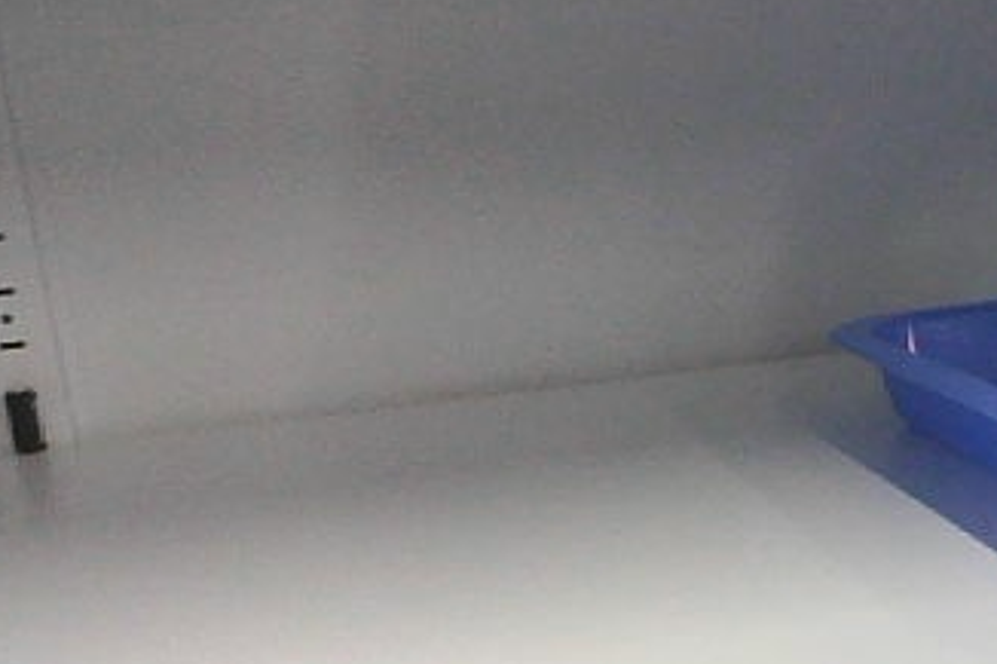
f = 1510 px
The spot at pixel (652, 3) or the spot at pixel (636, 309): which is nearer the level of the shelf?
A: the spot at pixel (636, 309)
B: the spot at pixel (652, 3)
A
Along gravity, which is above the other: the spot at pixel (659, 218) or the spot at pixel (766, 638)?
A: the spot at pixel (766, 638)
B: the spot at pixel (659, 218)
B
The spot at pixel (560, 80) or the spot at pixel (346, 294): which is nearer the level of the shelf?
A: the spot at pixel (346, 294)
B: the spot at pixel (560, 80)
A
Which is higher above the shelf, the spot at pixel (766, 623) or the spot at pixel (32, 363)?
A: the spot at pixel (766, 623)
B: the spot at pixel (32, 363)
B
